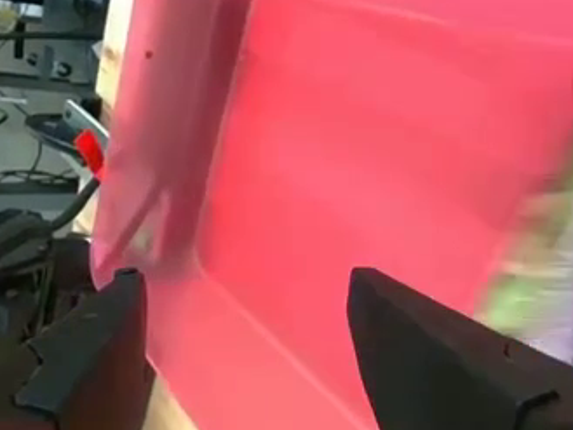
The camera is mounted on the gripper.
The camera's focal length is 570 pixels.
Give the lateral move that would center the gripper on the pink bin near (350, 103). Just about 2.2 inches to the right.
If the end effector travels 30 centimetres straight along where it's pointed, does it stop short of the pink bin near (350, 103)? no
